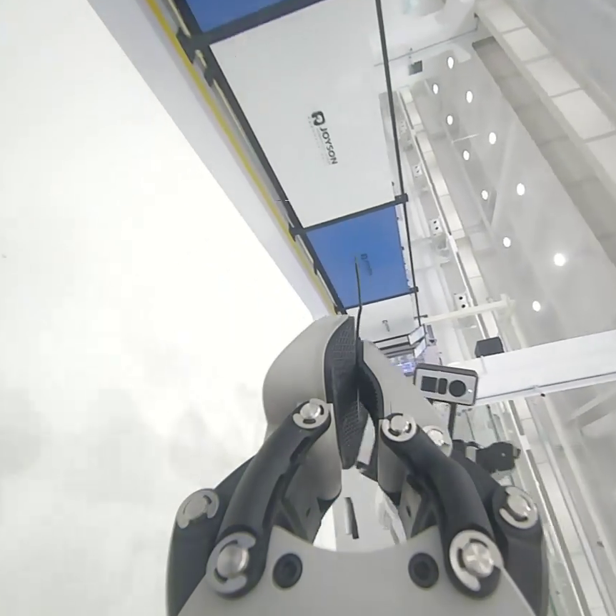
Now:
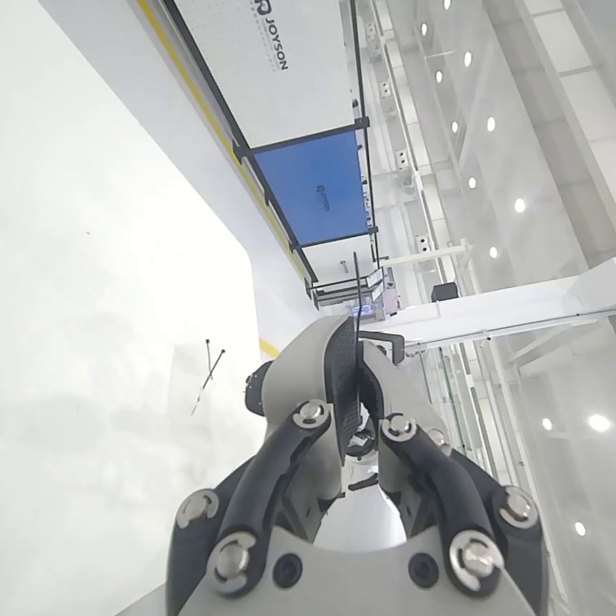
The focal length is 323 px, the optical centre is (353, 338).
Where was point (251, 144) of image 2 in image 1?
[304, 224]
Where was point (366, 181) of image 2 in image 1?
[405, 247]
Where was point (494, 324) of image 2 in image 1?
[546, 378]
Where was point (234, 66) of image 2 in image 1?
[291, 164]
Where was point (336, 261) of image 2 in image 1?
[379, 321]
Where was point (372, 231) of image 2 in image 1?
[412, 291]
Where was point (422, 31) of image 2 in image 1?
[448, 122]
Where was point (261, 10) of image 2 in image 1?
[316, 122]
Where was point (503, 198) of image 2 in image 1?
[541, 254]
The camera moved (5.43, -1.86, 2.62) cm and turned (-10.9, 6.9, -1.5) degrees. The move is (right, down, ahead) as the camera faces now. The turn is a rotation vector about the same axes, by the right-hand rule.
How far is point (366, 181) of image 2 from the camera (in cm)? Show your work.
Match in image 1: (405, 247)
Lens distortion: small
With the camera's turn undone = (405, 247) rotated by (10.9, -6.9, 1.5) degrees = (371, 179)
Shift in x = 371 − 366 = 5 px, too small to triangulate
Estimated depth ≈ 293.0 cm
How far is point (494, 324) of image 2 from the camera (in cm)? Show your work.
Match in image 1: (546, 378)
Lens distortion: small
With the camera's turn undone = (546, 378) rotated by (10.9, -6.9, 1.5) degrees = (495, 320)
Shift in y = 320 − 324 = -4 px, too small to triangulate
Estimated depth ≈ 293.2 cm
